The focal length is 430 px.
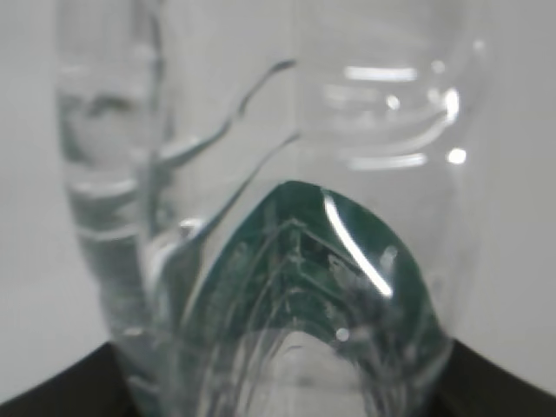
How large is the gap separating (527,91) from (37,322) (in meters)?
0.394

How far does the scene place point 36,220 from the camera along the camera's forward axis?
31.1cm

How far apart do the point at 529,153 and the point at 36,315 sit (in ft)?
1.226

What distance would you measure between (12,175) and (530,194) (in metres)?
0.350

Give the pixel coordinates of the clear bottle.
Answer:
[287, 156]

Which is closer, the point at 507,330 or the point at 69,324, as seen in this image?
the point at 507,330

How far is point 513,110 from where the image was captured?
30.0 cm

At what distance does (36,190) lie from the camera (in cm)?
30.4

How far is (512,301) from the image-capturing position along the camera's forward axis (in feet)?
0.934

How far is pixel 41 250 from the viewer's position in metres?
0.319

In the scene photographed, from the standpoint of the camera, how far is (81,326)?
34.1 cm

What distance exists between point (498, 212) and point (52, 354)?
1.145ft

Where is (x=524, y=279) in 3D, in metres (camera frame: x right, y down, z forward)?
(0.163, 0.058, 0.286)

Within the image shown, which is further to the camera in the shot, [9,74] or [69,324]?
[69,324]

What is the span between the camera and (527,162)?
0.295 m

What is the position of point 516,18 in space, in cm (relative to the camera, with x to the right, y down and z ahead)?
(17.1, -12.6, 31.0)

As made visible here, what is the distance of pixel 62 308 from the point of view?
342mm
